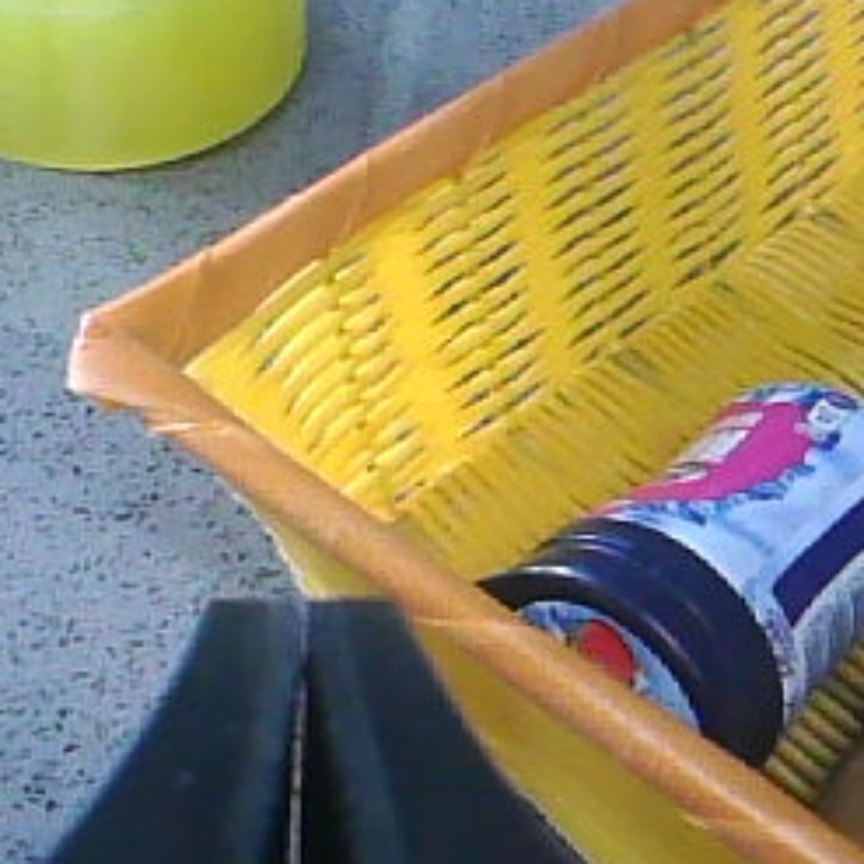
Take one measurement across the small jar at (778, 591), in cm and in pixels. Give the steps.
Actual size ≈ 4.1 cm
Opposite edges: (661, 476), (843, 655)
Apparent size = √((843 - 661)² + (655 - 476)²) = 255 px
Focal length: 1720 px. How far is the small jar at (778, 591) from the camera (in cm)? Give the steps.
Depth = focal length · actual size / apparent size = 1720 · 4.1 / 255 = 27.7 cm
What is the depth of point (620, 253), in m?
0.383
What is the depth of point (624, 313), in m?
0.388
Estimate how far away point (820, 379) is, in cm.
39.0
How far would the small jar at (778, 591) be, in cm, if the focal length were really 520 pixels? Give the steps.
Depth = focal length · actual size / apparent size = 520 · 4.1 / 255 = 8.4 cm
